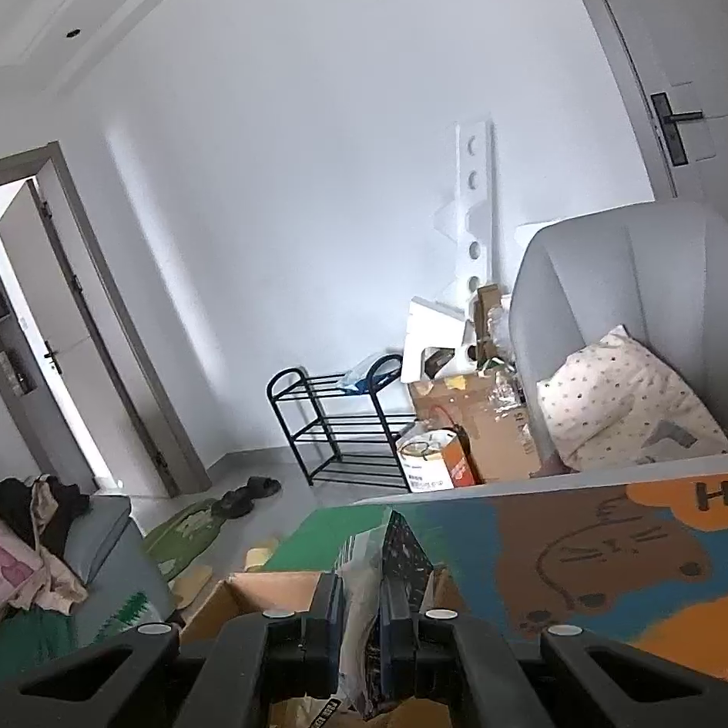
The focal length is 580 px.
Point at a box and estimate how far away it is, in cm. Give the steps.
Pixel: (433, 457)
Edges: (404, 472), (464, 452)
Apparent span = sqrt((464 - 404)^2 + (472 - 452)^2) = 63 px
True span ≈ 21.3 cm
Depth = focal length * true span / apparent span = 580 * 21.3 / 63 = 196.1 cm
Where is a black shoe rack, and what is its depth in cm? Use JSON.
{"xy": [360, 437], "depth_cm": 256.4}
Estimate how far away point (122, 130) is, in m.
2.369
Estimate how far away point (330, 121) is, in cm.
192.1
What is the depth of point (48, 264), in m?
2.738
